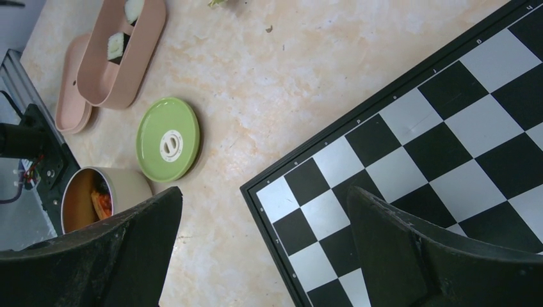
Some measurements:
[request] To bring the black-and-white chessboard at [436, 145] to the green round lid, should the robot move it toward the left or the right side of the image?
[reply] Left
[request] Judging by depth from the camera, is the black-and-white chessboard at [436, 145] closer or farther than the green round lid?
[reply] Closer
